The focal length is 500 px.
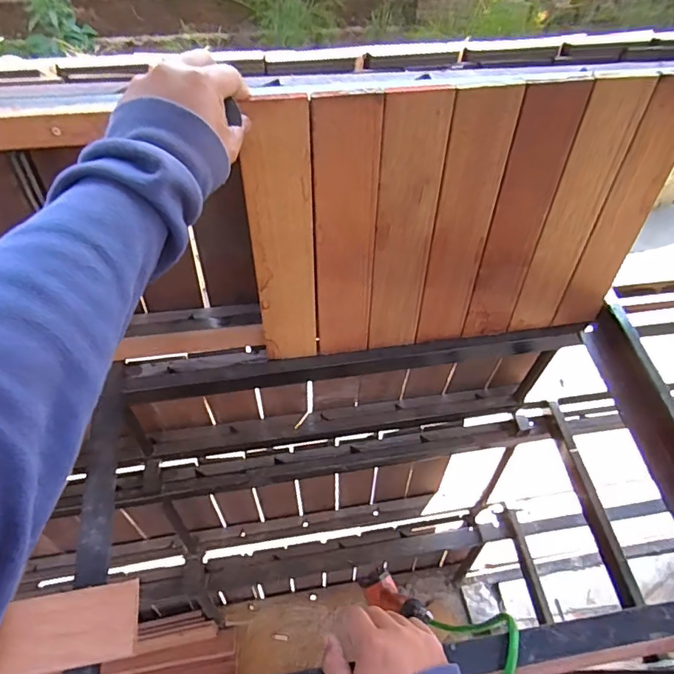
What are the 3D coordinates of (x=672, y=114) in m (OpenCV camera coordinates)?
(0.339, -0.224, 0.500)

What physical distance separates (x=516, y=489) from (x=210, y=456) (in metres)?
0.72

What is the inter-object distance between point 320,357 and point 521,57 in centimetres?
41.9

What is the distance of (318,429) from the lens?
2.797 ft

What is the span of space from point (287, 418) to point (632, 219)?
570 millimetres

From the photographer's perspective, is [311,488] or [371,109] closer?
[371,109]

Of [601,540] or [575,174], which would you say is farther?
[601,540]

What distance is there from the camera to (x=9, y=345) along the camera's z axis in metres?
0.23

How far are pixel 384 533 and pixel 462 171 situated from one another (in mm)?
851

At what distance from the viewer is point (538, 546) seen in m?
1.45

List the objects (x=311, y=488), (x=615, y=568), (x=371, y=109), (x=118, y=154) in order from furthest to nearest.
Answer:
1. (x=311, y=488)
2. (x=615, y=568)
3. (x=371, y=109)
4. (x=118, y=154)

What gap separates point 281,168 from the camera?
471 millimetres

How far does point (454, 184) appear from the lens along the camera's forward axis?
515mm

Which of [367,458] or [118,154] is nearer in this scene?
[118,154]

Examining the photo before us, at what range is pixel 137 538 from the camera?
1010mm

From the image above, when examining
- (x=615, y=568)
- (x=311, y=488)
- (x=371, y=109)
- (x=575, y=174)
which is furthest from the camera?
(x=311, y=488)

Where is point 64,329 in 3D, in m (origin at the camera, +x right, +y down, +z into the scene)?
(-0.139, -0.004, 0.252)

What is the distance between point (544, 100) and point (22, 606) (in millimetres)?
698

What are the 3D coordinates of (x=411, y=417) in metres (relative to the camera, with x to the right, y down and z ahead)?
(0.131, 0.141, 0.873)

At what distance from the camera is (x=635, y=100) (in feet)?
1.61

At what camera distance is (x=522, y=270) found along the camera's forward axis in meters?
0.62

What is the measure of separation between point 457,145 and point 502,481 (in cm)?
89.8

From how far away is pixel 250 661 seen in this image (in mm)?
1175
